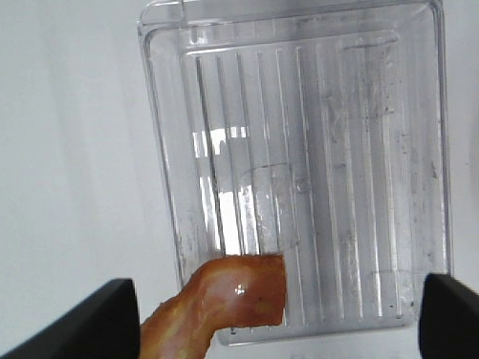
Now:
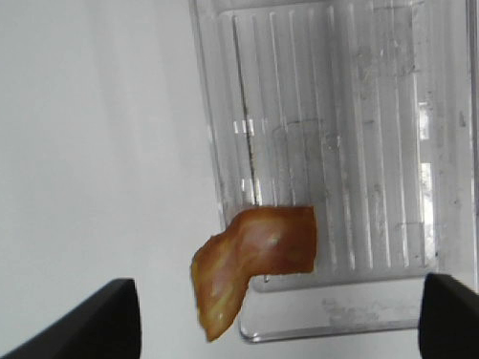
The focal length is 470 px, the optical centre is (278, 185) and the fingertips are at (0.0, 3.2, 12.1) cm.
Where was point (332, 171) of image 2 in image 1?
[302, 217]
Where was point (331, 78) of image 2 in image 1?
[300, 121]
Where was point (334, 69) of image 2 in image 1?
[303, 111]
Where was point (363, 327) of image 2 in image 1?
out of view
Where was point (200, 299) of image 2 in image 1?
out of view
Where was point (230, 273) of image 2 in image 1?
[185, 339]
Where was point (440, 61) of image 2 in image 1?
[414, 102]
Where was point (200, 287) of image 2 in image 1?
out of view
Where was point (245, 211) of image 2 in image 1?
[209, 261]
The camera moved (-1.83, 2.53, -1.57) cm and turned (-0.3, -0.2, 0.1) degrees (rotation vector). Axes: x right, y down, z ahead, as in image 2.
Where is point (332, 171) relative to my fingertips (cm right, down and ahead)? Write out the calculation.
Match in image 1: (302, 217)
Lens distortion: small
Corrected for the turn = (302, 217) rotated by (0.3, 0.2, -0.1) degrees = (304, 214)
Disparity in y = 214 - 171 = 43 px
Pixels from centre = 214 - 185 = 29 px
Depth = (focal length * move down - pixels from centre * move ahead) / disparity = (470 * 2.53 - 29 * (-1.57)) / 43 = (1189.1 - (-45.53)) / 43 = 1234.63 / 43 = 28.7 cm
Right of the camera = (x - centre x) * depth / focal length = (332 - 278) * 28.7 / 470 = 3.3 cm
Down from the camera = (y - centre y) * depth / focal length = (171 - 185) * 28.7 / 470 = -0.9 cm
From the fingertips = (right, down, depth) - fingertips = (3.3, -0.9, 28.7) - (0.0, 3.2, 12.1) = (3.3, -4.1, 16.6) cm
Would closing now pinch that exact spot? no
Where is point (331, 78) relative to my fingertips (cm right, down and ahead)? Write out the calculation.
Match in image 1: (300, 121)
Lens distortion: small
Corrected for the turn = (300, 121) rotated by (0.3, 0.2, -0.1) degrees = (302, 118)
Disparity in y = 118 - 78 = 40 px
Pixels from centre = 118 - 185 = -67 px
Depth = (focal length * move down - pixels from centre * move ahead) / disparity = (470 * 2.53 - (-67) * (-1.57)) / 40 = (1189.1 - 105.19) / 40 = 1083.91 / 40 = 27.1 cm
Right of the camera = (x - centre x) * depth / focal length = (331 - 278) * 27.1 / 470 = 3.1 cm
Down from the camera = (y - centre y) * depth / focal length = (78 - 185) * 27.1 / 470 = -6.2 cm
From the fingertips = (right, down, depth) - fingertips = (3.1, -6.2, 27.1) - (0.0, 3.2, 12.1) = (3.1, -9.4, 15.0) cm
Would closing now pinch that exact spot? no
